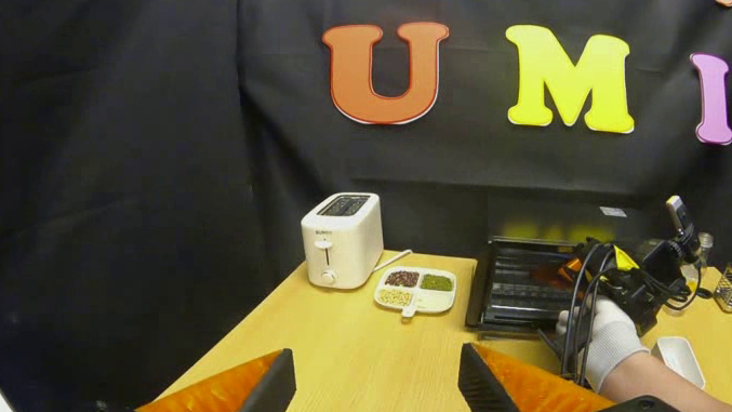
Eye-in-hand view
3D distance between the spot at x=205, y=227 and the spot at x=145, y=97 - 389 mm
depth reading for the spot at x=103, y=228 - 592 mm
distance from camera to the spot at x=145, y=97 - 611 mm
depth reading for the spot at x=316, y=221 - 626 mm
